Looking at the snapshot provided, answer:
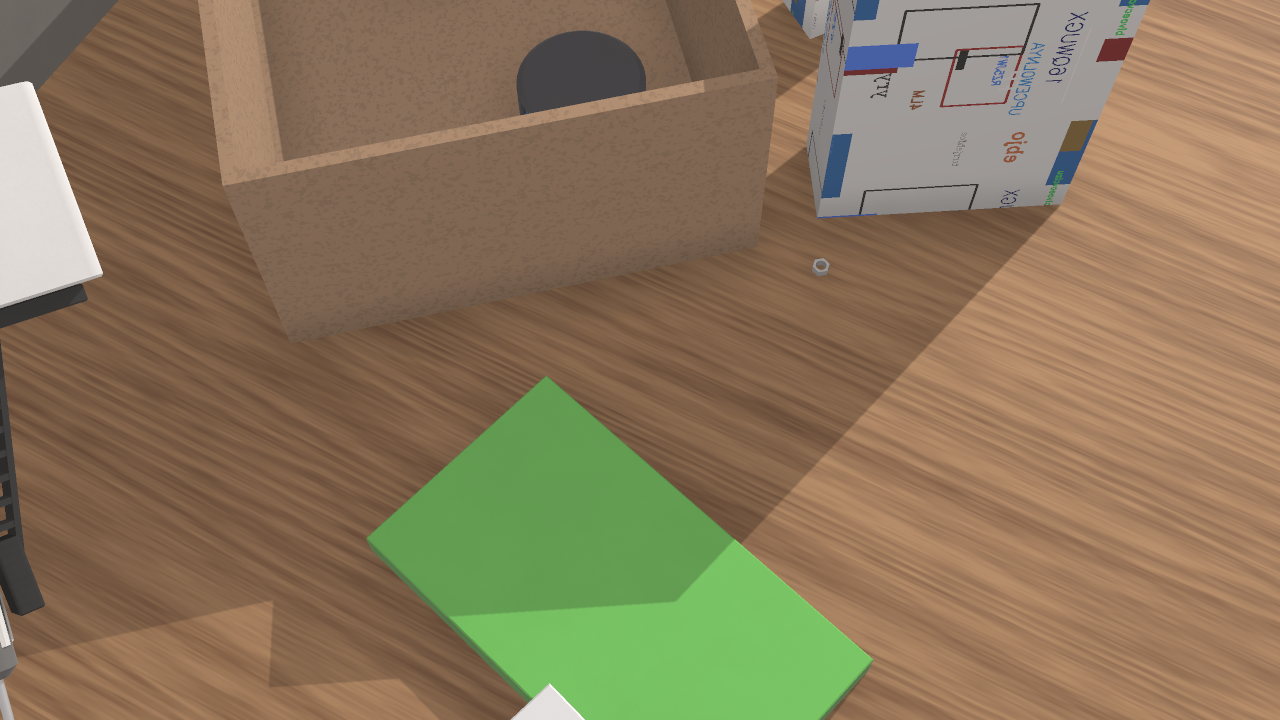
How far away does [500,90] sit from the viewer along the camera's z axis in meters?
1.02

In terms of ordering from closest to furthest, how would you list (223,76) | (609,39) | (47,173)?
(47,173), (223,76), (609,39)

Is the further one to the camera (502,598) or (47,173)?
(502,598)

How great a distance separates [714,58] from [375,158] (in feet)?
0.81

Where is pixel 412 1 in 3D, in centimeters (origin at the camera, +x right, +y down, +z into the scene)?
(-16.0, -25.2, 105.3)

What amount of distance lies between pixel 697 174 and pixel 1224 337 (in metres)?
0.35

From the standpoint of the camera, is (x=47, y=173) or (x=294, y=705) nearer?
(x=47, y=173)

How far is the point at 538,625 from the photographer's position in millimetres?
820

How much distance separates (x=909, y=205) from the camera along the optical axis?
3.158ft

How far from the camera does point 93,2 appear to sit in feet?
4.90

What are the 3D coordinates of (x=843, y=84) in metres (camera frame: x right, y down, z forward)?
(0.115, -0.156, 0.848)

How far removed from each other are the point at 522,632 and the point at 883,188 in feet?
1.18

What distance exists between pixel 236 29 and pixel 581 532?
0.38 m

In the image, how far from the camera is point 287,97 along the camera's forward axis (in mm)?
1014

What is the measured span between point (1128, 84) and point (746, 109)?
33.9 centimetres

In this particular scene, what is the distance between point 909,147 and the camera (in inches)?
35.69

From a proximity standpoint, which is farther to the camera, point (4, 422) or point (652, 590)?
point (652, 590)

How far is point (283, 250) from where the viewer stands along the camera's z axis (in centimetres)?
84.0

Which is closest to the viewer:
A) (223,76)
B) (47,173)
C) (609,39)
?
(47,173)

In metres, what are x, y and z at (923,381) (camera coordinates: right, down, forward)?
(0.173, 0.013, 0.914)

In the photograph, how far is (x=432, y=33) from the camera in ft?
3.41

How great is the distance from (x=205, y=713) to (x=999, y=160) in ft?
1.86

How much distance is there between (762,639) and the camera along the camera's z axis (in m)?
0.82
